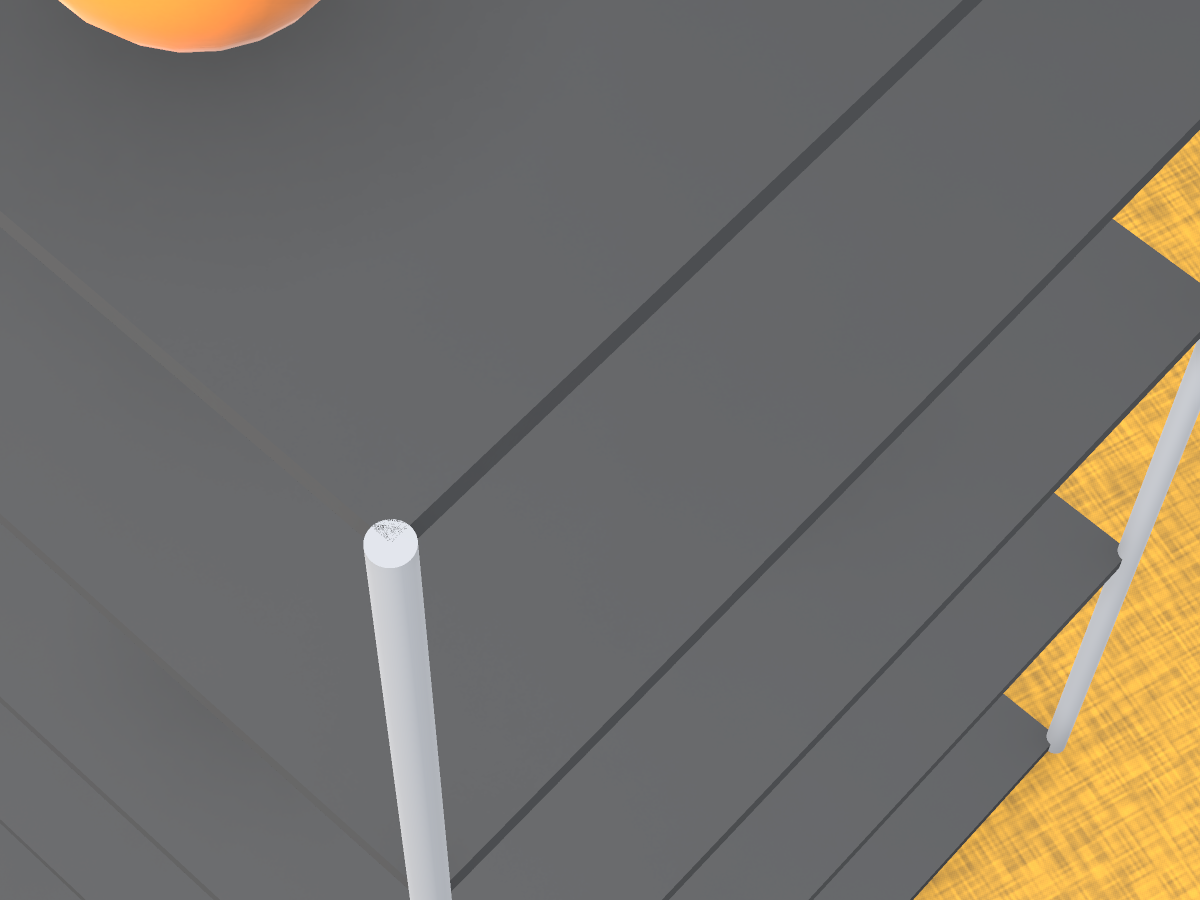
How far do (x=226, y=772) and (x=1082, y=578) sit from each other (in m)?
0.329

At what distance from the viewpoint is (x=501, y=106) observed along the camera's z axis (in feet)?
1.587

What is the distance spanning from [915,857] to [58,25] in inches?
26.98

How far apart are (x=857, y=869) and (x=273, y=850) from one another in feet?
1.267

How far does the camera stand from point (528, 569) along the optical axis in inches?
24.57

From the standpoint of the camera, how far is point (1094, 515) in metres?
1.181

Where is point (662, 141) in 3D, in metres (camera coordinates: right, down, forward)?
(0.010, -0.049, 0.481)

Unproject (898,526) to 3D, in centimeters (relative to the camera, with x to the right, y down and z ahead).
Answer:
(8.0, 2.1, 80.9)

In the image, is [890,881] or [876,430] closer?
[876,430]

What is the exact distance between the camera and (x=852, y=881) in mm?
1102

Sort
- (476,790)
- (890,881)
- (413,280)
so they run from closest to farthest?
(413,280)
(476,790)
(890,881)

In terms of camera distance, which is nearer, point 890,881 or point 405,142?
point 405,142

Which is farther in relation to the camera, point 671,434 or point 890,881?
point 890,881

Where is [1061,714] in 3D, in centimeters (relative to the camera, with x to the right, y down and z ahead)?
(16.9, 9.7, 110.2)

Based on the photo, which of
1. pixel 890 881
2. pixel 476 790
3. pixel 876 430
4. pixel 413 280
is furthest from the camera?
pixel 890 881

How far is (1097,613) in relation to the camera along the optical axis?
1025mm

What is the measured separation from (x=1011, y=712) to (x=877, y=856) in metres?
0.078

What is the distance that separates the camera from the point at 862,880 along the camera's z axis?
3.617 ft

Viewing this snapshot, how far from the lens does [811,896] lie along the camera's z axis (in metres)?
0.930

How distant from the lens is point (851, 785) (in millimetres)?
947

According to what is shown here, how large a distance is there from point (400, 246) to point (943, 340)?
0.682 ft

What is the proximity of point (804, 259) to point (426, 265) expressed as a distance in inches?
7.99

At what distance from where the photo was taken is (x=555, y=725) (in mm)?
608
